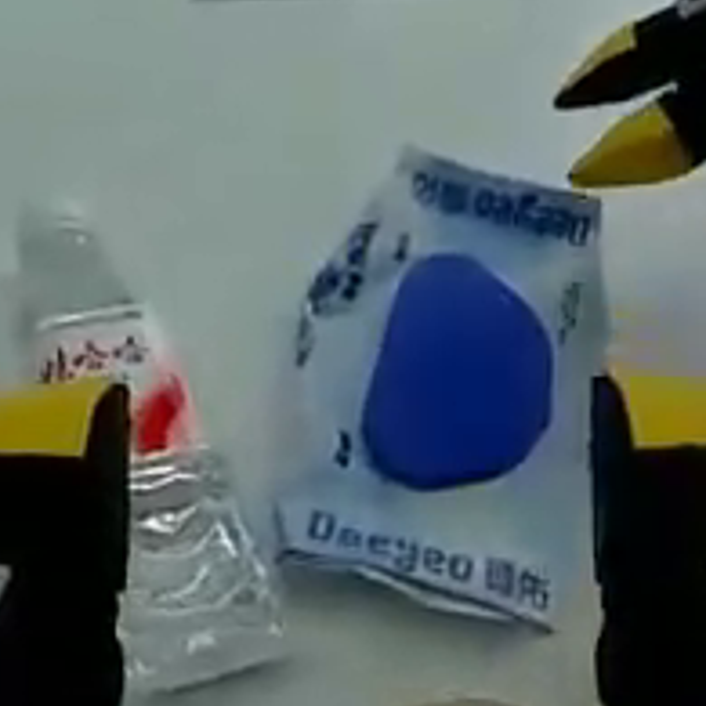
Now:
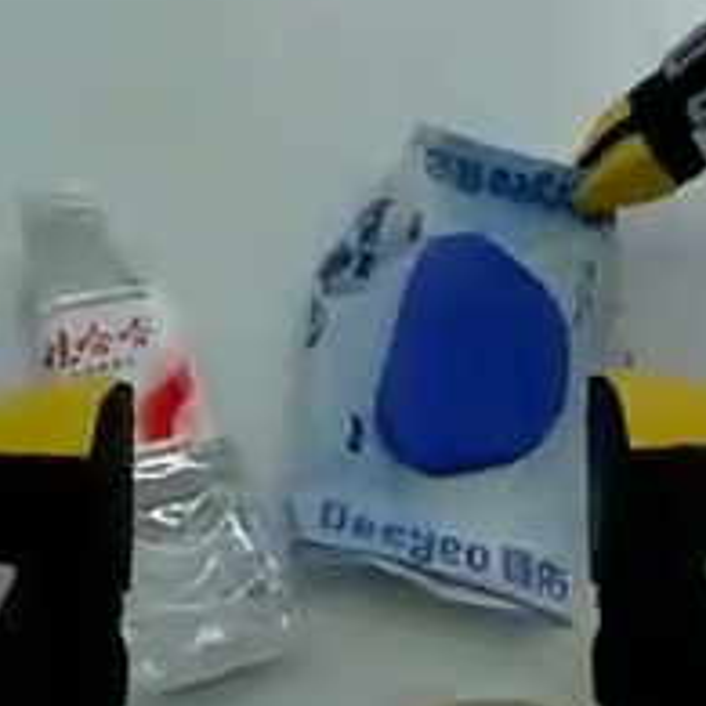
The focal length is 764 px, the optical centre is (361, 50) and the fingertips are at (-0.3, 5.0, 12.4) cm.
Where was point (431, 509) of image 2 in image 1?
[416, 521]
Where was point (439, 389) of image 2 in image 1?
[425, 405]
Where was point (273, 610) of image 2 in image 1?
[261, 616]
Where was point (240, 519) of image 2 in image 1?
[228, 528]
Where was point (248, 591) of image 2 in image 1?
[235, 598]
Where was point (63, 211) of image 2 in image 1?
[61, 232]
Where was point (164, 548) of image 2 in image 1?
[157, 555]
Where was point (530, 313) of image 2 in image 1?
[515, 331]
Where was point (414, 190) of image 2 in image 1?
[401, 212]
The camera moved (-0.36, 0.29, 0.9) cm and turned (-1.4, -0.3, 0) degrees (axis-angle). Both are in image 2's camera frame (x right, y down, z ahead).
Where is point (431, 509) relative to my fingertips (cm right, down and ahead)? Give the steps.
In image 1: (416, 521)
Lens distortion: too large to triangulate
Estimated depth: about 22.1 cm
Right of the camera: about 2.3 cm
Down from the camera: about 15.4 cm
Offset = (right, down, depth) - fingertips = (2.3, 15.4, 22.1) - (-0.3, 5.0, 12.4) = (2.6, 10.4, 9.7) cm
Between the fingers? no
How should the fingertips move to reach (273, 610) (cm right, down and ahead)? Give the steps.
In image 1: (261, 616)
Lens distortion: too large to triangulate
Estimated depth: about 17.1 cm
Right of the camera: about -2.5 cm
Down from the camera: about 15.7 cm
Offset = (right, down, depth) - fingertips = (-2.5, 15.7, 17.1) - (-0.3, 5.0, 12.4) = (-2.2, 10.7, 4.7) cm
Between the fingers? no
